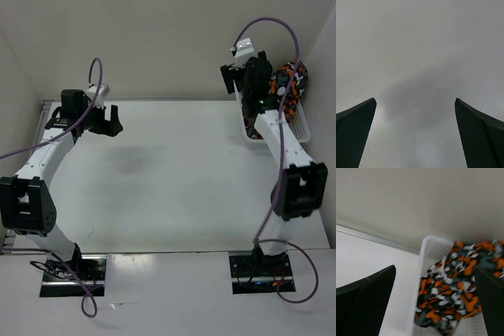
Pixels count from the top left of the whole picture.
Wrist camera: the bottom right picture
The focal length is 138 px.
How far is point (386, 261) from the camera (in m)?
0.463
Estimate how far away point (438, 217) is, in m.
0.393
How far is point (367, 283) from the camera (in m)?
0.094
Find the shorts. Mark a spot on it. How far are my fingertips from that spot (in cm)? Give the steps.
Where the fingertips would meet: pixel (434, 268), depth ≈ 14.9 cm
Shorts: pixel (461, 287), depth ≈ 40.7 cm
Forward = object depth - fingertip depth = 40.7 - 14.9 = 25.8 cm
Right of the fingertips ≈ 7.0 cm
Down from the fingertips ≈ 8.9 cm
Straight-line distance = sqrt(forward^2 + right^2 + down^2) = sqrt(25.8^2 + 7.0^2 + 8.9^2) = 28.2 cm
